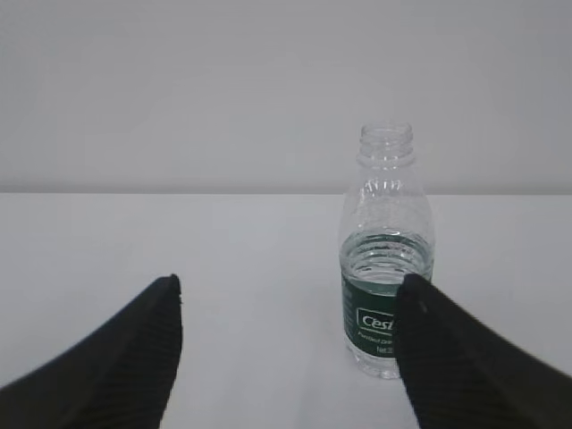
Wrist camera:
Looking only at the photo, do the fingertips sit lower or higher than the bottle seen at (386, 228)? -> Lower.
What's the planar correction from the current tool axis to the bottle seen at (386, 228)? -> Right: 6.5 cm, down: 5.5 cm.
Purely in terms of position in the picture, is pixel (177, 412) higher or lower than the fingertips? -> Lower.
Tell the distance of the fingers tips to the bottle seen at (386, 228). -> 16.0 cm.
